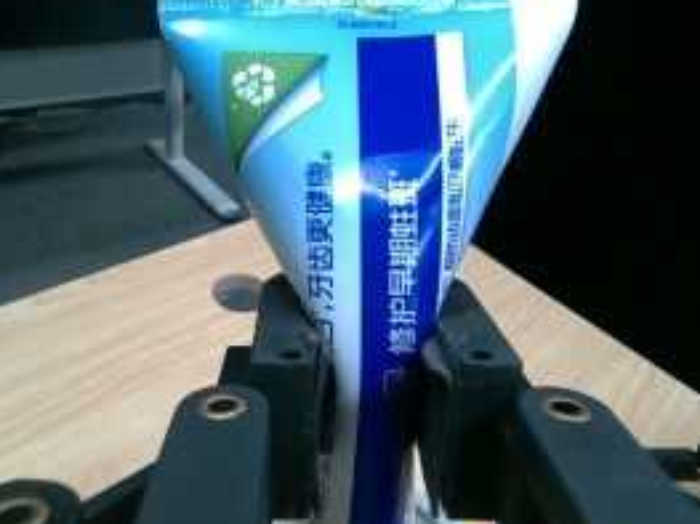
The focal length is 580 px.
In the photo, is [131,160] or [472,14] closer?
[472,14]

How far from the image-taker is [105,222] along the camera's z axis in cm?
153.0

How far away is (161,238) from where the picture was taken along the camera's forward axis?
1531mm

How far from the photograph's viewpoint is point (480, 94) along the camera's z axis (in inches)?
3.26

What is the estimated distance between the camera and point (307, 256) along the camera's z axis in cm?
8.6

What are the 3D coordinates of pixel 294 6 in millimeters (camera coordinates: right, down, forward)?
(-8, -35, 79)

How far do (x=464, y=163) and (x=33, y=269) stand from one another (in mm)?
1467

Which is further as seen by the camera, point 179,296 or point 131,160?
point 131,160

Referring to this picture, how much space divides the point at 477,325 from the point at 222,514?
49 millimetres

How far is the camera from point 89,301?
1.454 feet

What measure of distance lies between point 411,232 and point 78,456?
0.337 meters

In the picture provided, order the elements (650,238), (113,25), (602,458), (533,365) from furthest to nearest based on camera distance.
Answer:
(113,25) → (650,238) → (533,365) → (602,458)

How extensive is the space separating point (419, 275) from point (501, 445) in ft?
0.085

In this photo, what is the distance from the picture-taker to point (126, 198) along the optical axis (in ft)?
5.371

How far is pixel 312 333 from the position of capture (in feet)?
0.279

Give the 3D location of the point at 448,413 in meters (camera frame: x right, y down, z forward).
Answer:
(0.013, 0.021, 0.079)

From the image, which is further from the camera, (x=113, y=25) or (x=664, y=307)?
(x=113, y=25)

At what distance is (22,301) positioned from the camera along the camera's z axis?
0.428 meters

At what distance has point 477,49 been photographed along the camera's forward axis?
8.2cm

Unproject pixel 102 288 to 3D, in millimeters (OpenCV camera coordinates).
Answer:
(-203, 22, 458)

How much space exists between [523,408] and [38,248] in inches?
60.82

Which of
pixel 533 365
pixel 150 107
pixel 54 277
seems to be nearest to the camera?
pixel 533 365

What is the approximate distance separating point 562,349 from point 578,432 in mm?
477
